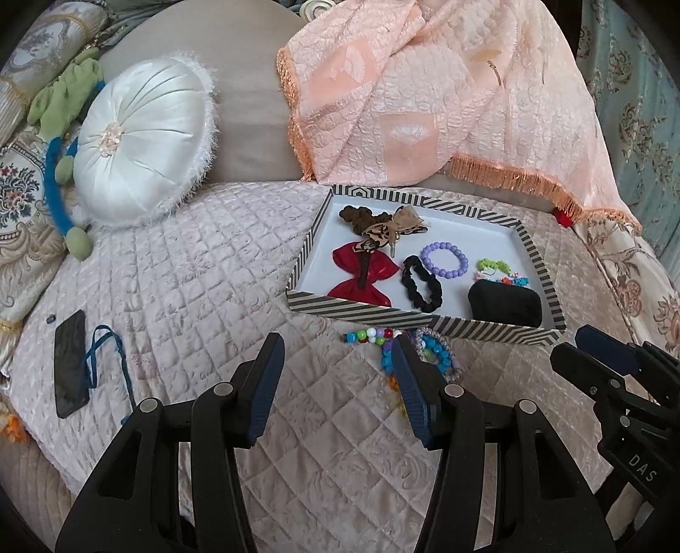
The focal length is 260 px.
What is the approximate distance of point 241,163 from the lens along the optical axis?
518 millimetres

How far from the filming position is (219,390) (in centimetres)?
7.5

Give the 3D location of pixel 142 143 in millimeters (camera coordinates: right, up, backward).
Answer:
(-344, 240, -322)

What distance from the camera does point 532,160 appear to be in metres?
0.389

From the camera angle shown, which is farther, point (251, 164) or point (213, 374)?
point (251, 164)

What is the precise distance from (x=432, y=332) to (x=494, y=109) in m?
0.438

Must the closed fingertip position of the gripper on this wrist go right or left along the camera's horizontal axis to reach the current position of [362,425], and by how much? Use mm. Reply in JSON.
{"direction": "right", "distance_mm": 22}

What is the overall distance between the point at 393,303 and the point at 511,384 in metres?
0.163

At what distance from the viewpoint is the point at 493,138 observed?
383 mm

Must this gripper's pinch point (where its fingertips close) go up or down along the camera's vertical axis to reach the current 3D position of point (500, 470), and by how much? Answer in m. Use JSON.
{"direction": "down", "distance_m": 0.023}

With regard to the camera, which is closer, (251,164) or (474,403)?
(474,403)

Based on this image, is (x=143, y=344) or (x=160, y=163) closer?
(x=143, y=344)

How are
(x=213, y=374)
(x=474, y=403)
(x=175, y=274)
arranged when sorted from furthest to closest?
(x=175, y=274)
(x=213, y=374)
(x=474, y=403)

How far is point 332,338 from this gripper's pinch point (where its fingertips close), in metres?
0.130

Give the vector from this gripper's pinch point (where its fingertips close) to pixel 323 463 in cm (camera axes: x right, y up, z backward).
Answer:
(-1.0, -11.4, -4.2)

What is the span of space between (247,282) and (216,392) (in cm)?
24.9

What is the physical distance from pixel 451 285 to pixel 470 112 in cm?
32.4

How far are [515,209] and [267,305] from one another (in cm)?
53.8

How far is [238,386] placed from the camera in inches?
3.14

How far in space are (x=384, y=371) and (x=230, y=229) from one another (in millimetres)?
307

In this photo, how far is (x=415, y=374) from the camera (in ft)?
0.287

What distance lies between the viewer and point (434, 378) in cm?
8.5

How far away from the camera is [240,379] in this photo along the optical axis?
84 millimetres

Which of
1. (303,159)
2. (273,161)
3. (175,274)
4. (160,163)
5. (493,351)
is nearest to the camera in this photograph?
(493,351)

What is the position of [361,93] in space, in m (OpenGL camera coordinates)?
(0.043, 0.322, -0.374)

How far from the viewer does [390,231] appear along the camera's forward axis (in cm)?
31.6

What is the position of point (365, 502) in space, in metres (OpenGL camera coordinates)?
(0.023, -0.176, -0.150)
